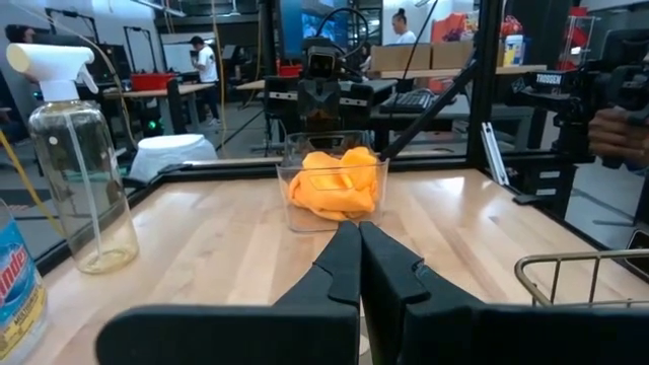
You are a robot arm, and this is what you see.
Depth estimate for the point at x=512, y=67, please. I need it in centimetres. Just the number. 243.8
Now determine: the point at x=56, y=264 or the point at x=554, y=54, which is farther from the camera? point at x=554, y=54
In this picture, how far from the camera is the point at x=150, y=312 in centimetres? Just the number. 3.5
